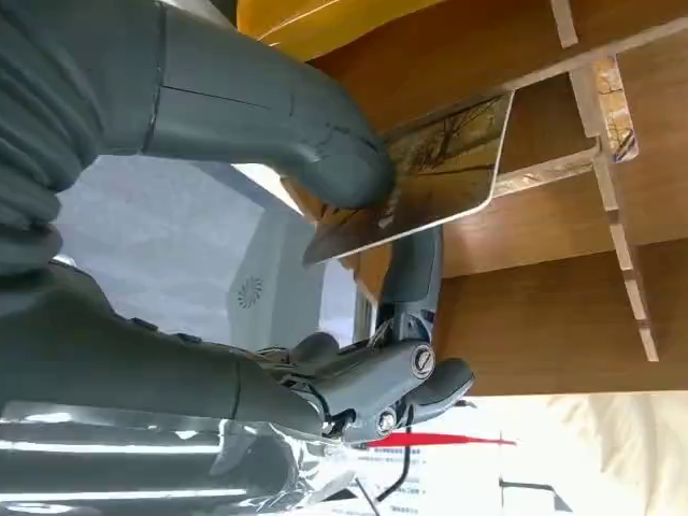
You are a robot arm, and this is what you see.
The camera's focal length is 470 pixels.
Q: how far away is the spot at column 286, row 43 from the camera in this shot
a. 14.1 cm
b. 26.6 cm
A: a
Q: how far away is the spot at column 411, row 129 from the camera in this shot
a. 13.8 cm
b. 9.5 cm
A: a
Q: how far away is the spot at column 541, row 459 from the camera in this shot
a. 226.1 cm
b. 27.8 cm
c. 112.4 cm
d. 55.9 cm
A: d
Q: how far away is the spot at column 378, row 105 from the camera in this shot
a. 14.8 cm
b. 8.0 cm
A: a
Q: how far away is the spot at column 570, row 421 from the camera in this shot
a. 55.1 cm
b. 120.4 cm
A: a
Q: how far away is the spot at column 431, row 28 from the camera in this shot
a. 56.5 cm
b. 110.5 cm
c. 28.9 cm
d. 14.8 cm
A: d
